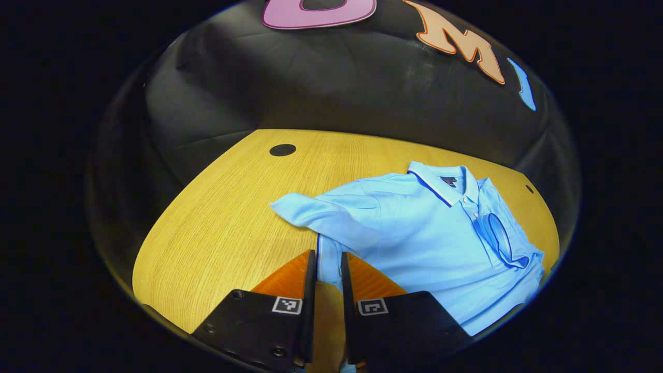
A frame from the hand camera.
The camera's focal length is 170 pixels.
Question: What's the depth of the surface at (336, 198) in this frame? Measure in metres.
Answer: 0.191 metres

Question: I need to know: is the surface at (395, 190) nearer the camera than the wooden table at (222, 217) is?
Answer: no

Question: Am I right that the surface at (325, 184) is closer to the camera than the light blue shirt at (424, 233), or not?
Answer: no

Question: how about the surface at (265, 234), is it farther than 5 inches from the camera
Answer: yes

